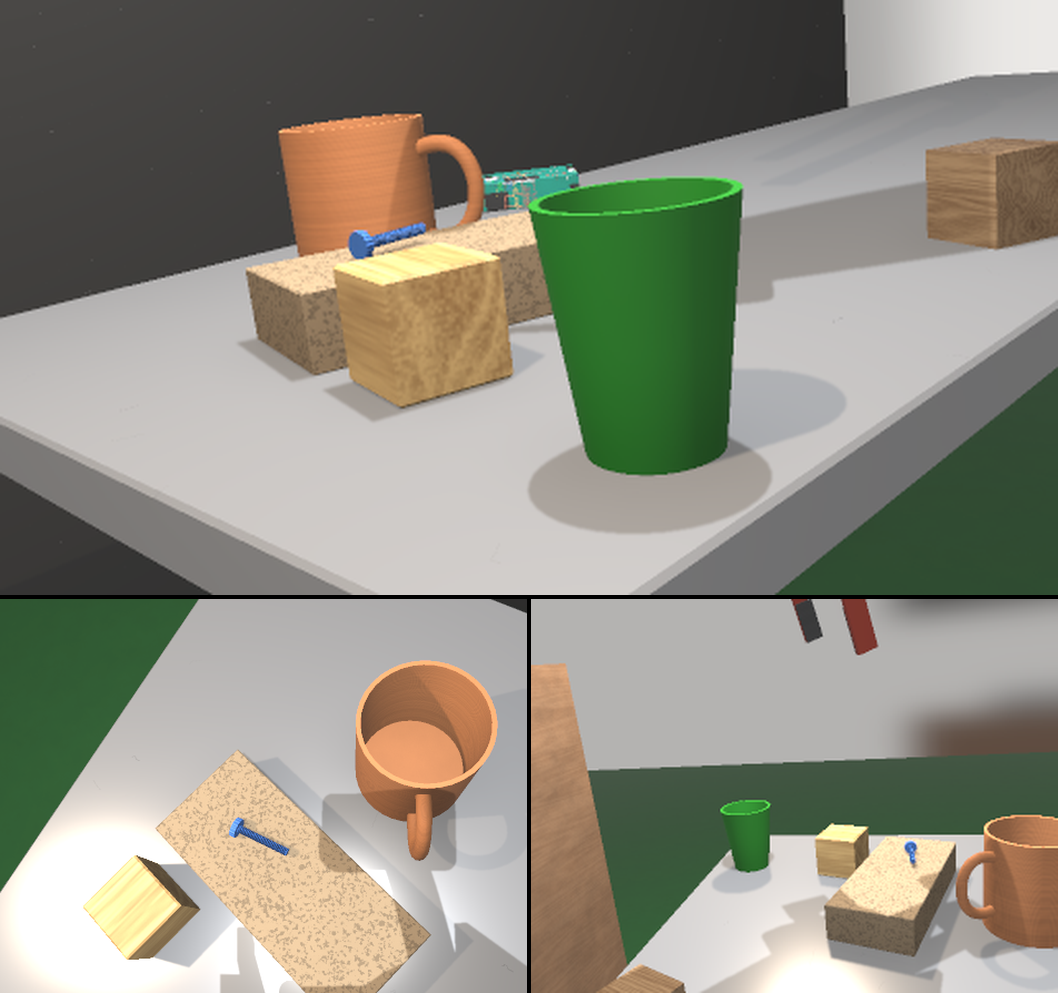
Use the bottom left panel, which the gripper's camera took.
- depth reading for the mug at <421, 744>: 41.5 cm.
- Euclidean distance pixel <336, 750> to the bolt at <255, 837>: 10.7 cm.
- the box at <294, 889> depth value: 36.8 cm.
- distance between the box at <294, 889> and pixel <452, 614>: 27.0 cm.
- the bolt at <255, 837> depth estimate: 37.3 cm.
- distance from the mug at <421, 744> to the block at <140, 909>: 24.5 cm.
